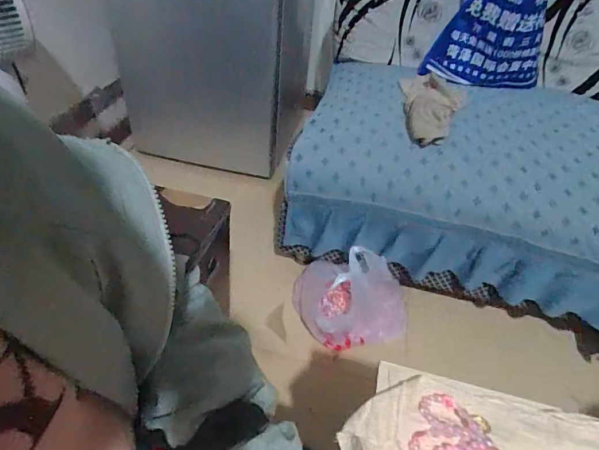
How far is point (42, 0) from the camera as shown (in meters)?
1.39

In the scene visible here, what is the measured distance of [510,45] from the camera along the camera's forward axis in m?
1.02

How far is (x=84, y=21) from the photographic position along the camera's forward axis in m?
1.57

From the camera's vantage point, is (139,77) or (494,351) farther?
(139,77)

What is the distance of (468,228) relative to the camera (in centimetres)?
90.2

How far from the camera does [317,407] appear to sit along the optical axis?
98.7 cm

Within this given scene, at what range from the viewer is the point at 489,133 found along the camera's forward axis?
96.7 cm

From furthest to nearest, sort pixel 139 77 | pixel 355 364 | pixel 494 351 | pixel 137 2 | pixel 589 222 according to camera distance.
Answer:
1. pixel 139 77
2. pixel 137 2
3. pixel 494 351
4. pixel 355 364
5. pixel 589 222

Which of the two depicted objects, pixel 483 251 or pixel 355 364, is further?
pixel 355 364

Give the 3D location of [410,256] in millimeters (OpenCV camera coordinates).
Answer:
(280, 77, 1031)

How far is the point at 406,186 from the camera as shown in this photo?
902mm

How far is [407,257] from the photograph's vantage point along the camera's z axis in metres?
1.04

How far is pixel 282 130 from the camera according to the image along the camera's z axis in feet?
7.04

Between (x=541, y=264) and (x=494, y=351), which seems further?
(x=494, y=351)

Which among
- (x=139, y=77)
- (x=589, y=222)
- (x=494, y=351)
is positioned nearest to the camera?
(x=589, y=222)

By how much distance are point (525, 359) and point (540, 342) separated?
0.220 ft

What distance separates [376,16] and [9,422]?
1.32 metres

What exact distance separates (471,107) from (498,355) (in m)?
0.73

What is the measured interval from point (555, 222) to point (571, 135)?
0.25 m

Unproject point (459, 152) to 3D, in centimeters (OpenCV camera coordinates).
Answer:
(36.2, -16.4, 92.0)

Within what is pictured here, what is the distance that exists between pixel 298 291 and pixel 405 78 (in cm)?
69.2

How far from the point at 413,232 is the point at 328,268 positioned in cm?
27.3

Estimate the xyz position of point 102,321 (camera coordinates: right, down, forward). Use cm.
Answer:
(-10.7, 5.2, 22.5)
